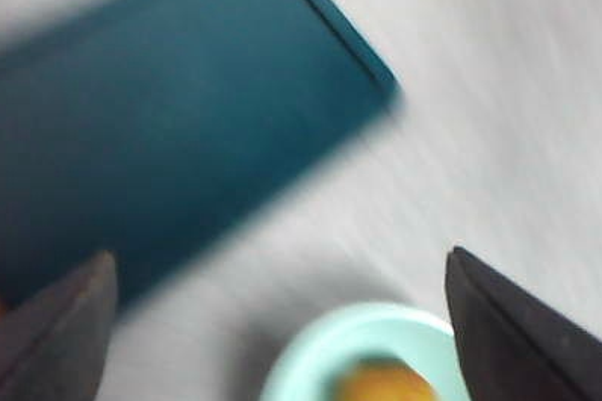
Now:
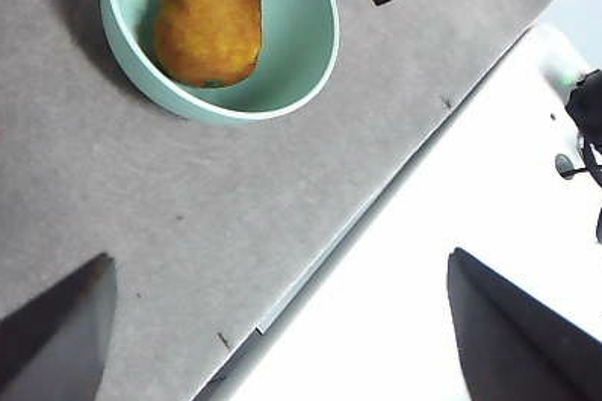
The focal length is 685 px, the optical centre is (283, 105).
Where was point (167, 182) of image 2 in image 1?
out of view
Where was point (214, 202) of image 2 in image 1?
out of view
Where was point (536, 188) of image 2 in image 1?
out of view
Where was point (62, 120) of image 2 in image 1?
out of view
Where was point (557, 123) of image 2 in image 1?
out of view
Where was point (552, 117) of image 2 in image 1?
out of view
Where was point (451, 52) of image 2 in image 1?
out of view
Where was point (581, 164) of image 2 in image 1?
out of view
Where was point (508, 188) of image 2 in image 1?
out of view
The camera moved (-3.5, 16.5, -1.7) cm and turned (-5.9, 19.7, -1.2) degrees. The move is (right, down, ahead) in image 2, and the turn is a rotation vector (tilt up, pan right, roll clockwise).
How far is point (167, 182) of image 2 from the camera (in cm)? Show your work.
In image 1: out of view, so can't triangulate
Depth ≈ 33.3 cm
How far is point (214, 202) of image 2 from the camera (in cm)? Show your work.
In image 1: out of view, so can't triangulate
Depth ≈ 34.2 cm
